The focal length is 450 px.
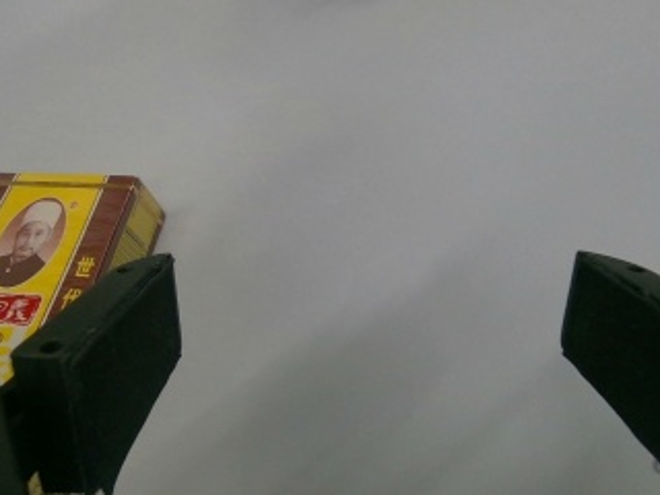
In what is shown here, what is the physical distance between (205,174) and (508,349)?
4.98 inches

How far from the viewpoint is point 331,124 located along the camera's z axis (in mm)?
183

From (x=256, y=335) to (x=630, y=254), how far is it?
0.122 meters

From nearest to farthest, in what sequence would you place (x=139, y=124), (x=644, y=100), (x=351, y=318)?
1. (x=351, y=318)
2. (x=644, y=100)
3. (x=139, y=124)

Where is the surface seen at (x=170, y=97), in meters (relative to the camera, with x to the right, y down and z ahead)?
(-0.073, -0.068, 0.201)

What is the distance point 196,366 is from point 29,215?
0.076 m

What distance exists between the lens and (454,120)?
178mm

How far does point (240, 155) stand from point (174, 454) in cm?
11.1

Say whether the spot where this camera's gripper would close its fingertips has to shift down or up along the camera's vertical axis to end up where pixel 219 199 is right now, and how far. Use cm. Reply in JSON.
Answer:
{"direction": "up", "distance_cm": 2.5}

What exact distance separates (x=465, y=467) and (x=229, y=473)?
0.064 metres

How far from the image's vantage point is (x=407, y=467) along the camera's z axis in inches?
4.75

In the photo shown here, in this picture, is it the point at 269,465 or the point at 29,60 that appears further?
the point at 29,60

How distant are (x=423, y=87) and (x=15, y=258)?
0.538ft

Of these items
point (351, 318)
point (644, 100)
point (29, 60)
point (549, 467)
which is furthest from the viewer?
point (29, 60)

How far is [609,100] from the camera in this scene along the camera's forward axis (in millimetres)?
175

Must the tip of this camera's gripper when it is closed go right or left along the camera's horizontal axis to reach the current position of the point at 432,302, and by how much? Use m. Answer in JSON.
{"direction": "right", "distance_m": 0.024}

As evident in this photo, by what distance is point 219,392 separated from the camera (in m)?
0.135

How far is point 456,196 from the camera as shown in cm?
16.1

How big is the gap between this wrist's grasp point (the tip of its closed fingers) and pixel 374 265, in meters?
0.039

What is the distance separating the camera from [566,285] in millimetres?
141

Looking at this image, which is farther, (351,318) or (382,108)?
(382,108)

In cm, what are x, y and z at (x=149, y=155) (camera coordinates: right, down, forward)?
(-7.6, -3.9, 18.5)

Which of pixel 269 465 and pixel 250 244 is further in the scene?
pixel 250 244

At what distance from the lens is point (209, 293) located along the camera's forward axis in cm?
15.1

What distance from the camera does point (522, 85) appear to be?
0.183 meters

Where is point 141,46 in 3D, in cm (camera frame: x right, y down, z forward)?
(-9.5, -10.2, 22.2)

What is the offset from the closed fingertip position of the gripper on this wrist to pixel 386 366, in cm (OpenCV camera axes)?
(0.9, 2.9, 2.2)
